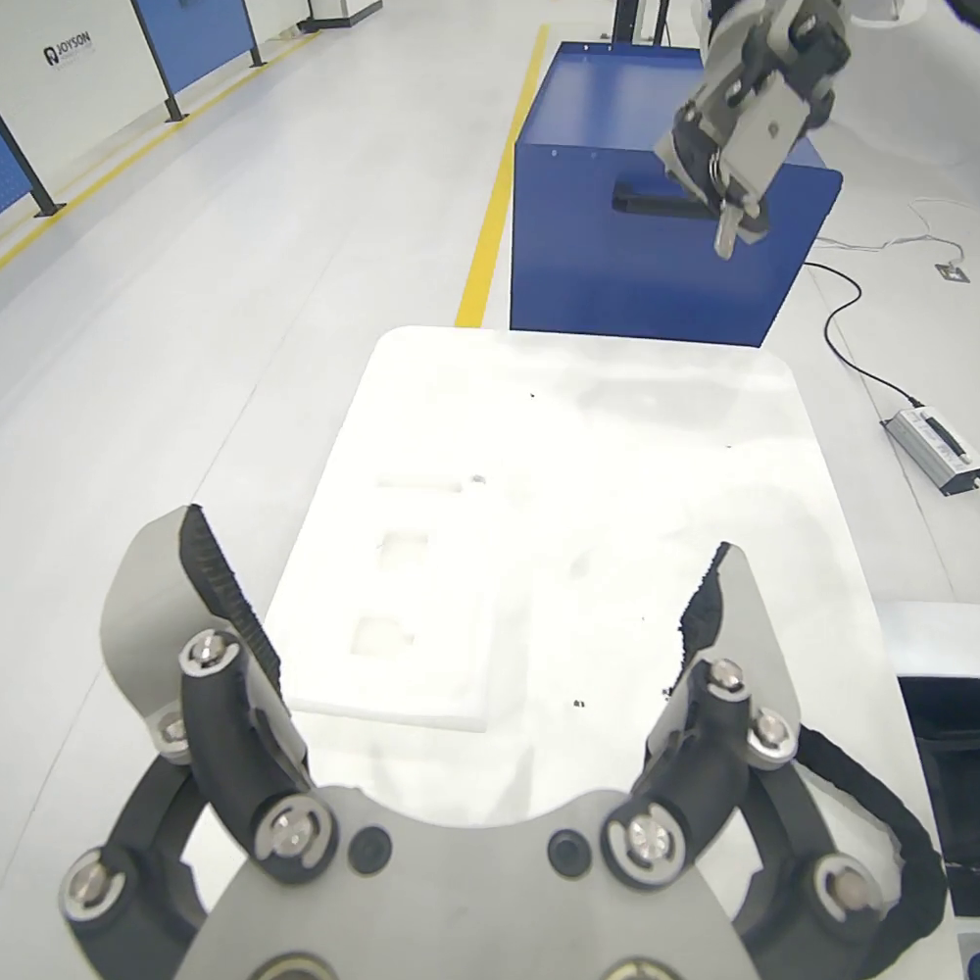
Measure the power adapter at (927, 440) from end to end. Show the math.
Real size ≈ 28.0 cm
Opposite edges: (900, 412), (973, 487)
Apparent size = √((973 − 900)² + (487 − 412)²) = 105 px
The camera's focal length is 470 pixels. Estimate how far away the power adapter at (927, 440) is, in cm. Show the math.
Depth = focal length × real size ÷ apparent size = 470 × 28.0 ÷ 105 = 125.3 cm
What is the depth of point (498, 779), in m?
0.374
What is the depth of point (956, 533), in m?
1.150
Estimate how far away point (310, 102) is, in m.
3.203
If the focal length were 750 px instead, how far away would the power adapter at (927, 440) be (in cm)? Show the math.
Depth = focal length × real size ÷ apparent size = 750 × 28.0 ÷ 105 = 200.0 cm
